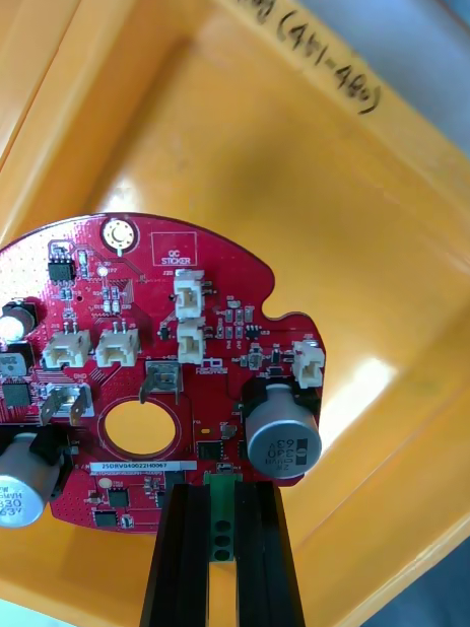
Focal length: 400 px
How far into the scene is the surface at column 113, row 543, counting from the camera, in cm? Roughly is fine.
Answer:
29 centimeters or so.
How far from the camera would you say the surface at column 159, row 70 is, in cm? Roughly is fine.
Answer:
Approximately 19 centimeters.
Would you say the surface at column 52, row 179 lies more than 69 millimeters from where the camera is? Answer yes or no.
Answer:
yes
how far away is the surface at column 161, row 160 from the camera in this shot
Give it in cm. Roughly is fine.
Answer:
21 centimeters from the camera.
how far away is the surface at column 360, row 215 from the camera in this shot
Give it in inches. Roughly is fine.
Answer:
Close to 9 inches.
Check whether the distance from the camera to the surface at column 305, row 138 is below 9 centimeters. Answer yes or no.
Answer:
no
